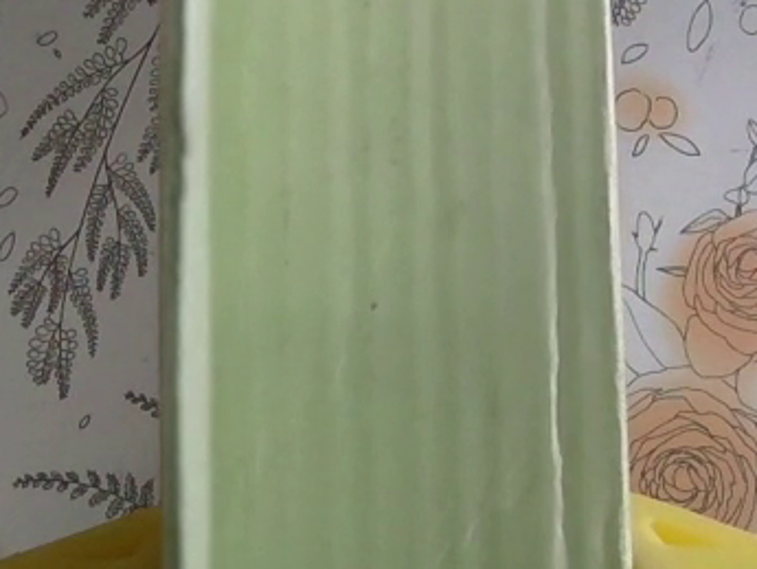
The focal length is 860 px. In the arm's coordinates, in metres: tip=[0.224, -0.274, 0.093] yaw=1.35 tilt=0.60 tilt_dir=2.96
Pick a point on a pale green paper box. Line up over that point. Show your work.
Pale green paper box: at (398, 495)
Where the gripper would land: (399, 540)
Error right in the picture ≈ 0.000 m
Error up in the picture ≈ 0.008 m
Picture right, in the arm's axes = (cos(yaw), sin(yaw)) = (cos(1.35), sin(1.35)) = (0.219, 0.976)
Picture up, in the arm's axes = (-sin(yaw), cos(yaw)) = (-0.976, 0.219)
Move = error right × picture right + error up × picture up = 0.000 × (0.219, 0.976) + 0.008 × (-0.976, 0.219) = (-0.008, 0.002) m
New position = tip + move = (0.224, -0.274) + (-0.008, 0.002) = (0.216, -0.272) m
Length of the move = √((-0.008)² + 0.002²) = 0.008 m
Lined up already (within 0.02 m)? 0.008 < 0.02, so yes
